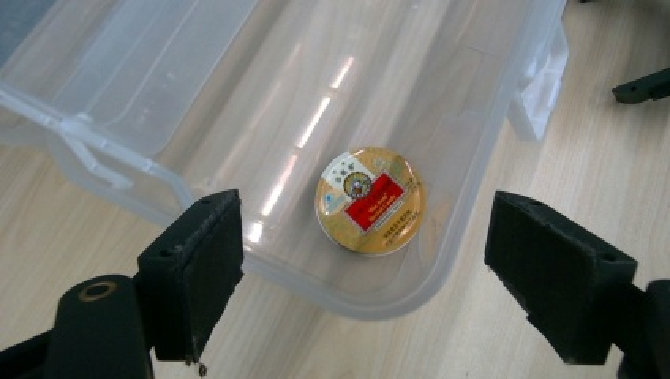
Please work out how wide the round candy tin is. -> Somewhere near 68 mm.
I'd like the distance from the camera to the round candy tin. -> Roughly 218 mm.
